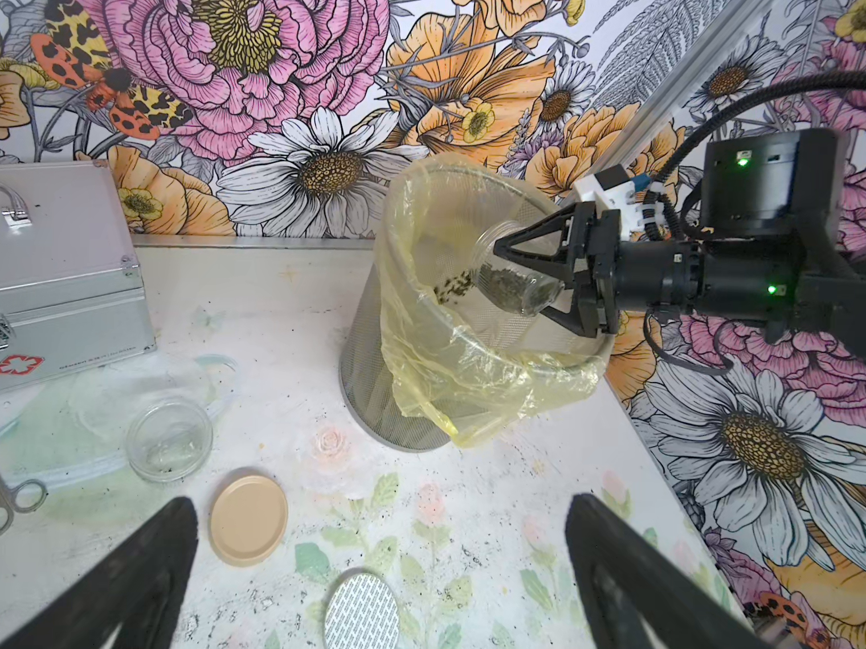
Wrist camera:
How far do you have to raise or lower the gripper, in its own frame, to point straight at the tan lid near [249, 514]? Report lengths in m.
down by 0.293 meters
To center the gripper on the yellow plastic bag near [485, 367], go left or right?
right
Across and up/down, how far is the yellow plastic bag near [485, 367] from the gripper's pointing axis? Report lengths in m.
right by 0.079 meters / down by 0.097 meters
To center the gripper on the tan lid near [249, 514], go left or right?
left
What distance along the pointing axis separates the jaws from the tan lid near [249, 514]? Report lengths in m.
0.213 meters
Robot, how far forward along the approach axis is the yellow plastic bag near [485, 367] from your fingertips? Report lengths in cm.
19.5 centimeters
